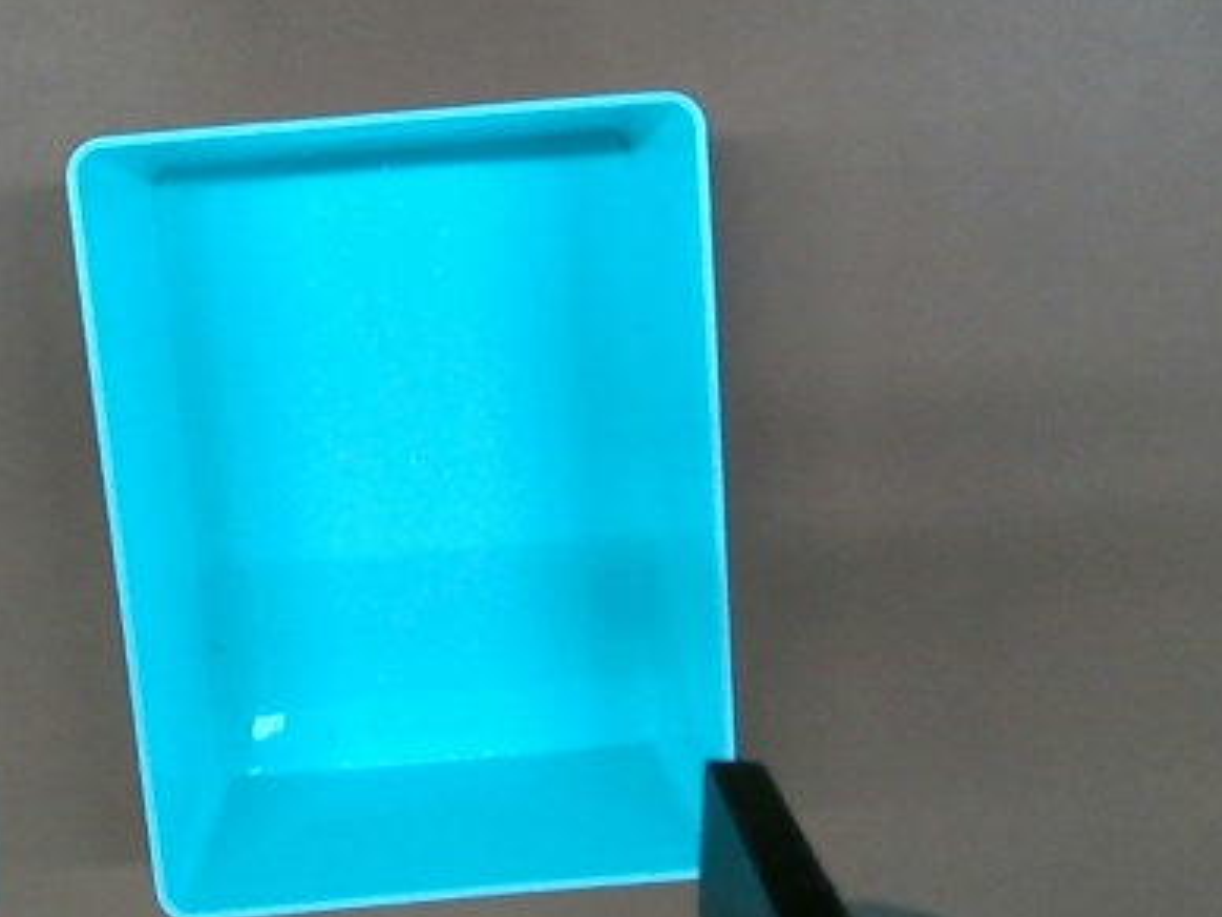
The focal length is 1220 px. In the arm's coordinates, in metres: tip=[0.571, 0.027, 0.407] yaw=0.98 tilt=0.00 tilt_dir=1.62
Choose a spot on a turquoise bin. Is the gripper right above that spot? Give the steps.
Turquoise bin: pixel (404, 351)
Spot straight below the gripper: (401, 372)
Error right in the image ≈ 0.002 m
Error up in the image ≈ 0.010 m
Image right, in the arm's axes = (cos(yaw), sin(yaw)) = (cos(0.98), sin(0.98)) = (0.557, 0.830)
Image up, in the arm's axes = (-sin(yaw), cos(yaw)) = (-0.830, 0.557)
Move = error right × image right + error up × image up = 0.002 × (0.557, 0.830) + 0.010 × (-0.830, 0.557) = (-0.007, 0.007) m
New position = tip + move = (0.571, 0.027) + (-0.007, 0.007) = (0.564, 0.034) m
Length of the move = √((-0.007)² + 0.007²) = 0.010 m
Lined up (within 0.02 m)? 0.010 < 0.02, so yes
